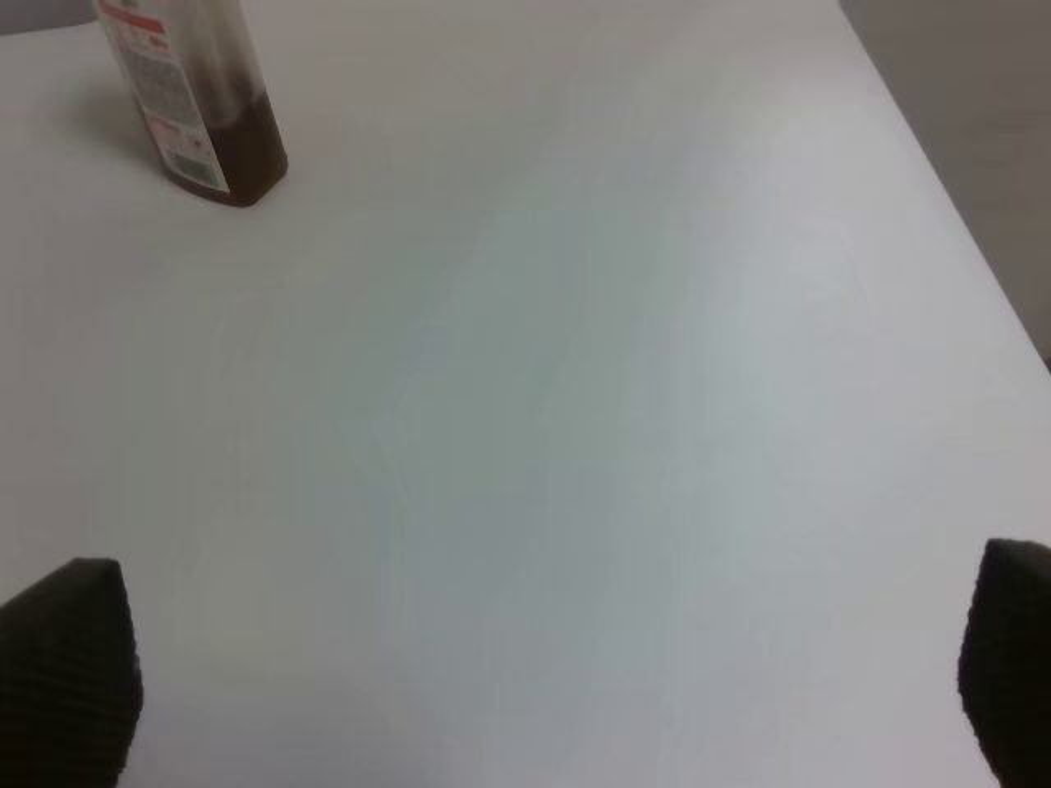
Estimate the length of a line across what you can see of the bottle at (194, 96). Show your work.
Actual size ~ 5.7 cm
Edges: (140, 113), (261, 76)
Size in the image = sqrt((261 - 140)**2 + (113 - 76)**2) = 127 px
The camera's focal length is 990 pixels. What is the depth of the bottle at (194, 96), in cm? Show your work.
Depth = focal length * actual size / size in the image = 990 * 5.7 / 127 = 44.4 cm
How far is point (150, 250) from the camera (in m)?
0.45
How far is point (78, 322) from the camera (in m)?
0.42
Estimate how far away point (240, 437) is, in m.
0.39
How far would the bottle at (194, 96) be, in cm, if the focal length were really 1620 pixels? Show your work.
Depth = focal length * actual size / size in the image = 1620 * 5.7 / 127 = 72.7 cm
